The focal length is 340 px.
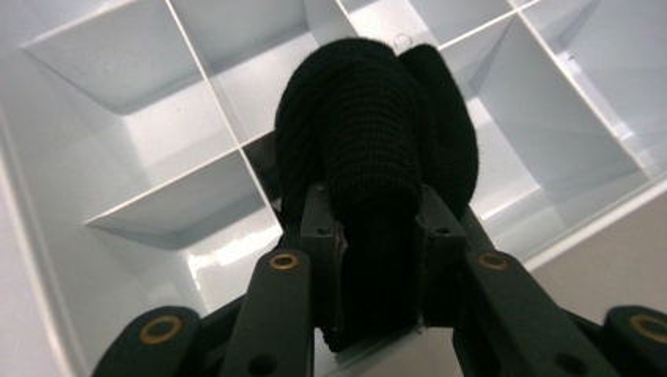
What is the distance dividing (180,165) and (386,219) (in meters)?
0.136

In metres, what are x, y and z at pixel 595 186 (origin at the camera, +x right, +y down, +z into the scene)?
(0.104, -0.001, 0.135)

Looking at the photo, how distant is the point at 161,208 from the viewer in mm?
134

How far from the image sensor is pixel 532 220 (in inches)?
6.08

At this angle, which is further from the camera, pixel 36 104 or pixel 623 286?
pixel 623 286

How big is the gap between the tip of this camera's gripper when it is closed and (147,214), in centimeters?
8.5

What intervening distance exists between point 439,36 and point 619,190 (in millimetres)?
120

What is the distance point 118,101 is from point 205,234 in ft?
0.285

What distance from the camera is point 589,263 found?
0.546ft

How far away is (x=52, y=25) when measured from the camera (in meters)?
0.165

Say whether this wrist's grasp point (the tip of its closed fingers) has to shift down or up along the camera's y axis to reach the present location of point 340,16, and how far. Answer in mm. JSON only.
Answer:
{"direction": "up", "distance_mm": 79}

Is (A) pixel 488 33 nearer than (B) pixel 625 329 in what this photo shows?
No

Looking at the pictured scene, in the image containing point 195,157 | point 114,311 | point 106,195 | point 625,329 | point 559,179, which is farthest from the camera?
point 195,157

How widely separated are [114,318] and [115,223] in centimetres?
3.6

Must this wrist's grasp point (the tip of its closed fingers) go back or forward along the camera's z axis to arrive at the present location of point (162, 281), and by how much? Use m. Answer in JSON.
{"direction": "forward", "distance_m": 0.029}

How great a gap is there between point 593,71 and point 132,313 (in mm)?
244

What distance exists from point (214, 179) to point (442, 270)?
0.096 metres

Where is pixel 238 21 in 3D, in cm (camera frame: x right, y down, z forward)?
(-4.9, -8.5, 17.2)

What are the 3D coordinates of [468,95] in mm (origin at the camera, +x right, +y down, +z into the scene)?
(73, -51, 186)

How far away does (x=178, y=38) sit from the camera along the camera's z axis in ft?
0.539

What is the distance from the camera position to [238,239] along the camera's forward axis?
168mm

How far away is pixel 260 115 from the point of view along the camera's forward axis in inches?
7.24

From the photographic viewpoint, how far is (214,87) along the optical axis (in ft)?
0.473

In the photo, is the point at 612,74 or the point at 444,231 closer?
the point at 444,231

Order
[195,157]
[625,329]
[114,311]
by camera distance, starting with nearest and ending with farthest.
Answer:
[625,329] → [114,311] → [195,157]

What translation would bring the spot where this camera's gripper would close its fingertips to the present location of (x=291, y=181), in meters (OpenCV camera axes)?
(-0.021, -0.009, -0.019)

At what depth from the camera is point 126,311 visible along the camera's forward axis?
0.112m
